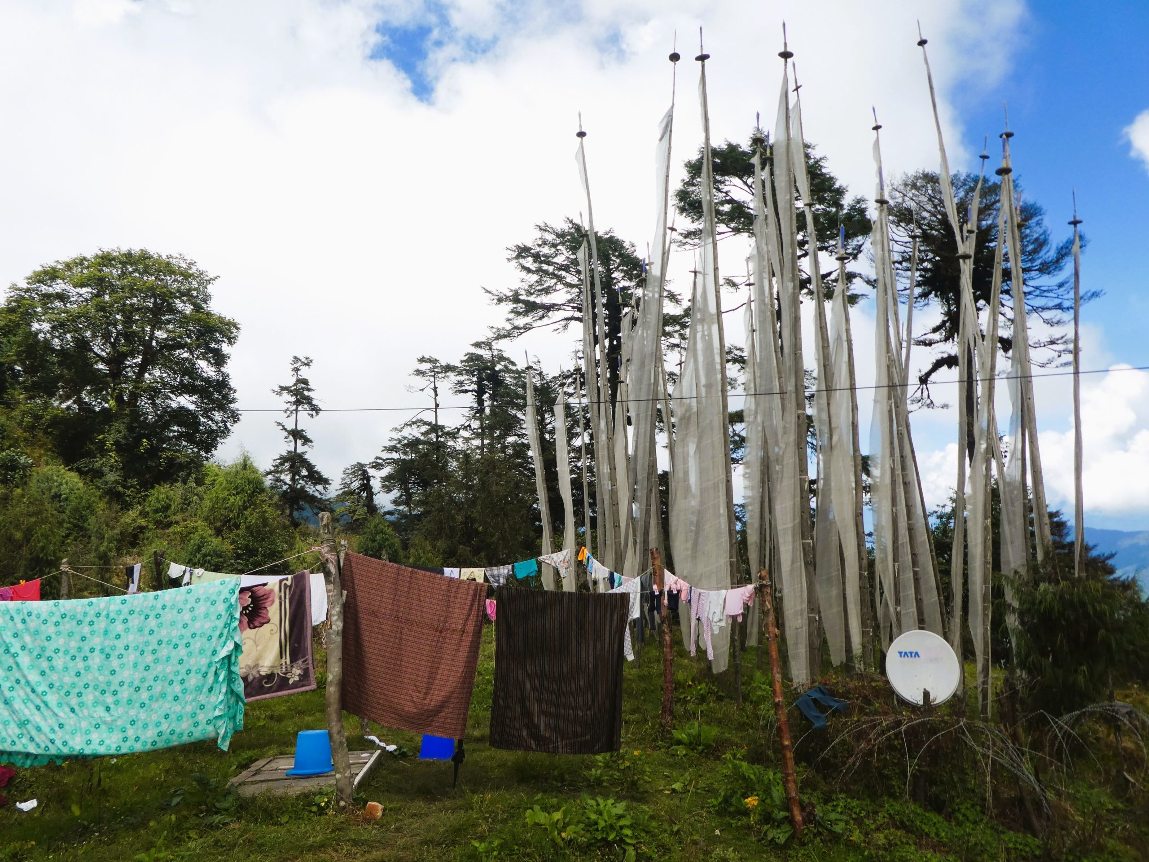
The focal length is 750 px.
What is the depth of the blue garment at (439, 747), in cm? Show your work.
Edge pixels: (420, 747), (454, 747)
Physical size ≈ 27.1 cm
Size in the image = 454 − 420 = 34 px
Depth = focal length × physical size / size in the image = 750 × 27.1 / 34 = 597.8 cm
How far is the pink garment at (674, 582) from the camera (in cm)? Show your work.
Edge pixels: (663, 570), (689, 588)
Physical size ≈ 27.9 cm
Size in the image = √((689 − 663)² + (588 − 570)²) = 32 px
Depth = focal length × physical size / size in the image = 750 × 27.9 / 32 = 653.9 cm
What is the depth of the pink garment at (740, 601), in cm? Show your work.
Edge pixels: (738, 587), (738, 617)
Physical size ≈ 24.7 cm
Size in the image = 617 − 587 = 30 px
Depth = focal length × physical size / size in the image = 750 × 24.7 / 30 = 617.5 cm
